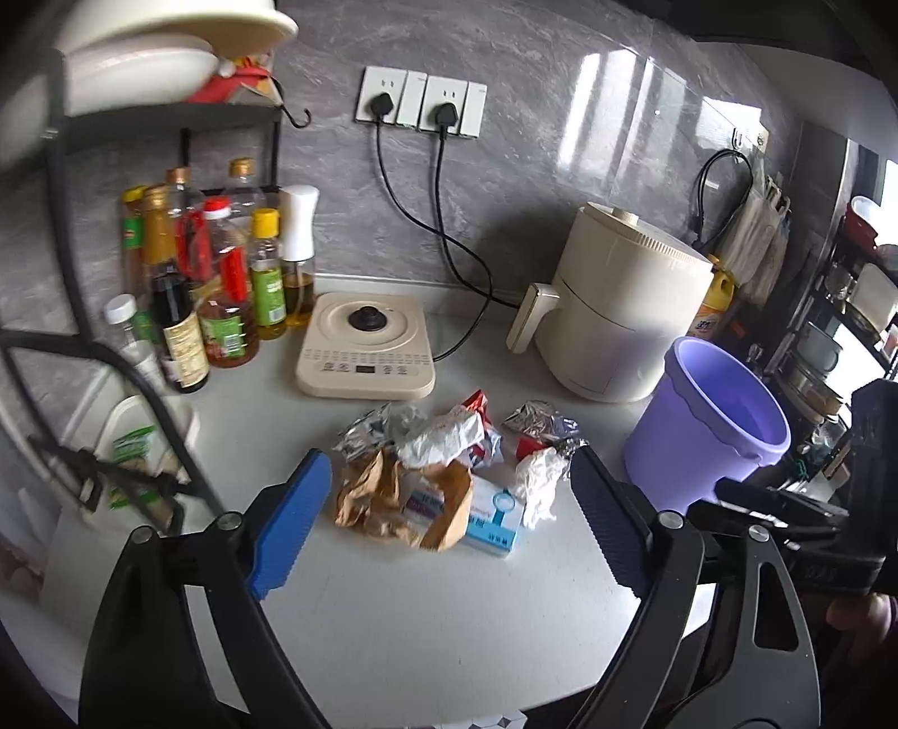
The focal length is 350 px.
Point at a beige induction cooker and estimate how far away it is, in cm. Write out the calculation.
Location: (365, 345)
Edges: (301, 343), (430, 349)
Apparent size = √((430 − 301)² + (349 − 343)²) = 129 px
Real size ≈ 17.1 cm
Depth = focal length × real size ÷ apparent size = 350 × 17.1 ÷ 129 = 46.4 cm
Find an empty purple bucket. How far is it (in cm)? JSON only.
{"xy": [708, 427], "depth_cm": 24.9}
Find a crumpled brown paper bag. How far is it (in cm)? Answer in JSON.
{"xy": [393, 499], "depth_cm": 26.5}
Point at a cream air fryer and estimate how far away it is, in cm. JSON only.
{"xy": [612, 314], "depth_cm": 39.8}
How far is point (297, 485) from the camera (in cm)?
8.8
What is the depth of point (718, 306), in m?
0.60
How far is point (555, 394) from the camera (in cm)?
48.1
